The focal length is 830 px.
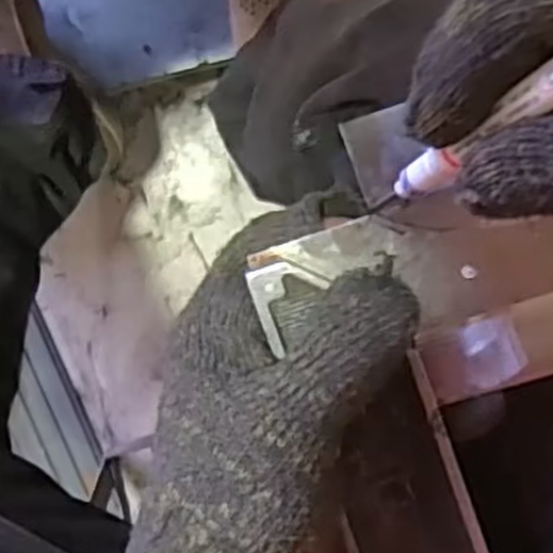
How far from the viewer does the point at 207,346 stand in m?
0.28

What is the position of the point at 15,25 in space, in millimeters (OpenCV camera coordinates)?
(-208, -201, 630)

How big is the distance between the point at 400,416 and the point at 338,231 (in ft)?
0.22

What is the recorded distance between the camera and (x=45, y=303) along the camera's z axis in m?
0.89

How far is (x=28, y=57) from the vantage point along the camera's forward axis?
0.64 metres

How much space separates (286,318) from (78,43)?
52.4 centimetres

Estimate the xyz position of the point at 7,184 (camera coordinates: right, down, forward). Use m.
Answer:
(-0.194, -0.066, 0.578)

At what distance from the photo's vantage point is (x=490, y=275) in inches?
11.18

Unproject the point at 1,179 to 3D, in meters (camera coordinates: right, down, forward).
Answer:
(-0.197, -0.069, 0.573)

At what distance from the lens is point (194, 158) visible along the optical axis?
883 mm

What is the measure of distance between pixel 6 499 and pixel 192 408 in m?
0.18

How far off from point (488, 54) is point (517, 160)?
2.7 cm

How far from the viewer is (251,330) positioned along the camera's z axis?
28.1 cm

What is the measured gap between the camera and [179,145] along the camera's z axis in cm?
88.1

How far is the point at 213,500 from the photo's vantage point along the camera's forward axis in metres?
0.25

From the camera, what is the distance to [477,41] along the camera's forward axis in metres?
0.20

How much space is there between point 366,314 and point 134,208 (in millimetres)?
655
